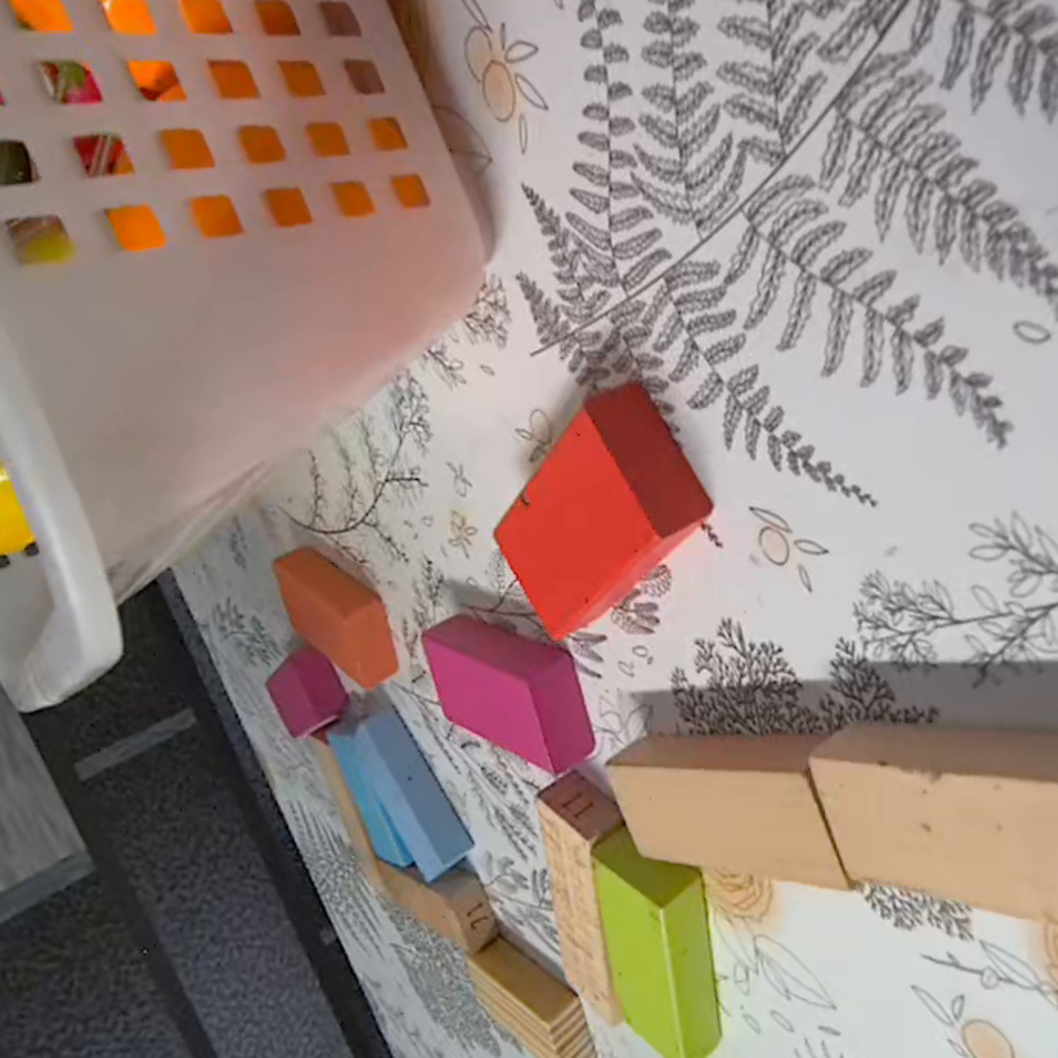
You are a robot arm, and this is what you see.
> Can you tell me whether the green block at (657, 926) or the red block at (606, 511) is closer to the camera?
red block
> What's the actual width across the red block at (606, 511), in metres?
0.031
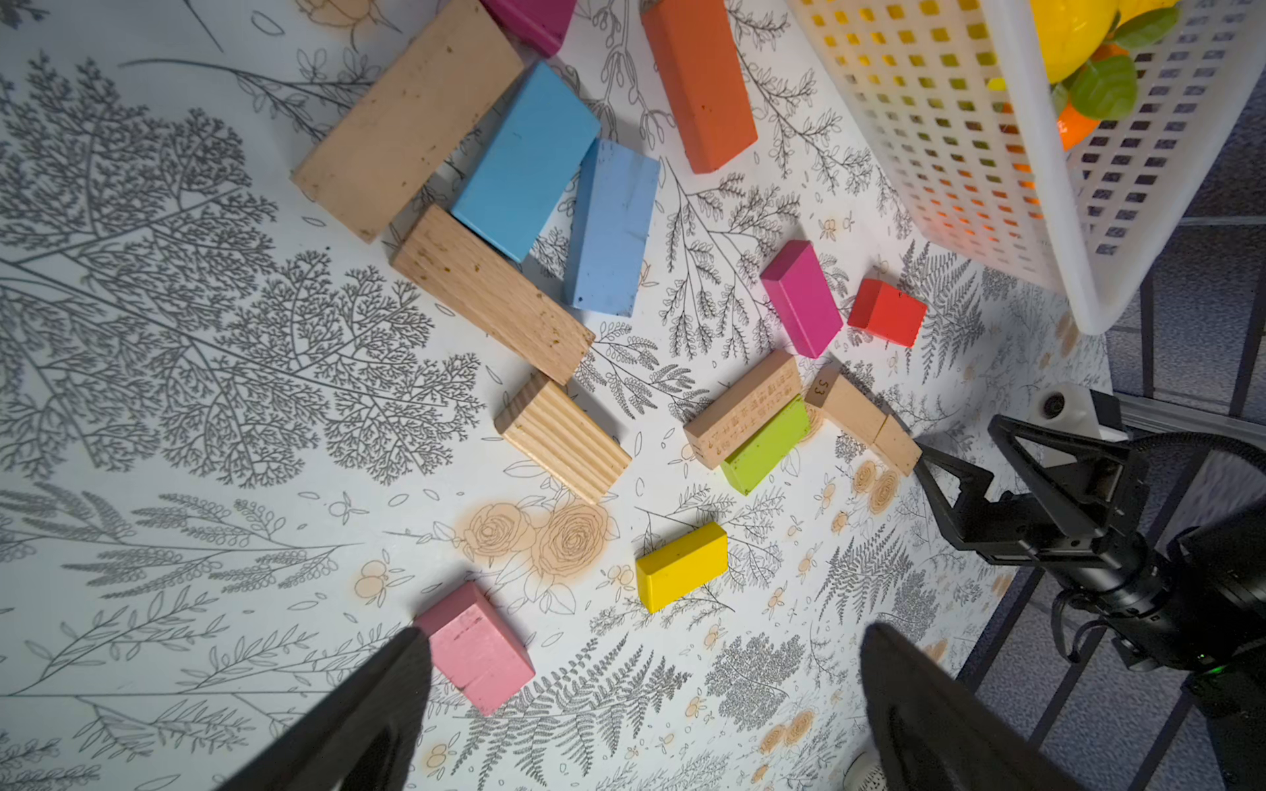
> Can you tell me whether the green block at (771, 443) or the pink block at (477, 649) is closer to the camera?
pink block
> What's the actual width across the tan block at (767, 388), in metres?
0.028
